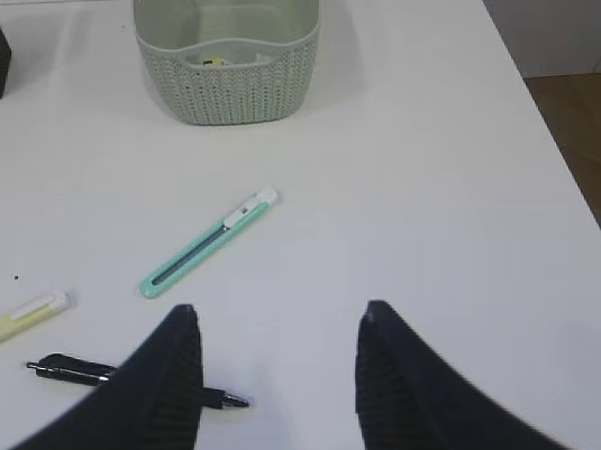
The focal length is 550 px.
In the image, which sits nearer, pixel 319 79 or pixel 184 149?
pixel 184 149

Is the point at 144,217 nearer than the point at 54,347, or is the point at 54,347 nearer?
the point at 54,347

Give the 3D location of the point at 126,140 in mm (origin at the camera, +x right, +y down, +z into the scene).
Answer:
(-153, -74, 477)

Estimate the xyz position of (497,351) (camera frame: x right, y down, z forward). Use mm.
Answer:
(129, 83, 374)

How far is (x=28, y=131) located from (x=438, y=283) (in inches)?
14.59

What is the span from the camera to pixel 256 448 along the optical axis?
338 mm

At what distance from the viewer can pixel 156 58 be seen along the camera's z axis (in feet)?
1.360

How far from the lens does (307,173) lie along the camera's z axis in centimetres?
45.9

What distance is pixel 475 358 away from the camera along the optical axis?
0.372 metres

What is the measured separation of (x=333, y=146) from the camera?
0.476 meters

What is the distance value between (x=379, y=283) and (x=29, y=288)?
0.251m

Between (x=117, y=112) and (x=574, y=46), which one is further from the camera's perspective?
(x=574, y=46)

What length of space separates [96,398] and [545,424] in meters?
0.337

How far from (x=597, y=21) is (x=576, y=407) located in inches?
55.03

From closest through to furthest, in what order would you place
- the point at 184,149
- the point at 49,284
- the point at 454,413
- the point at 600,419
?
the point at 454,413
the point at 600,419
the point at 49,284
the point at 184,149

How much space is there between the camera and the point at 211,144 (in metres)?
0.476

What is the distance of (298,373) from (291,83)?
0.232m

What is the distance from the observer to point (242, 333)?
37.8 centimetres

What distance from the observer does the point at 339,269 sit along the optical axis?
0.407 m

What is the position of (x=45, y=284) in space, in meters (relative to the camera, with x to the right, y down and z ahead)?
(-0.184, 0.043, 0.396)

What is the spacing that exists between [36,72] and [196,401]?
514 mm

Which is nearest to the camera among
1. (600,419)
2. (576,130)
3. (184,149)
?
(600,419)

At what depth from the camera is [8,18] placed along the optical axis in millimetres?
577
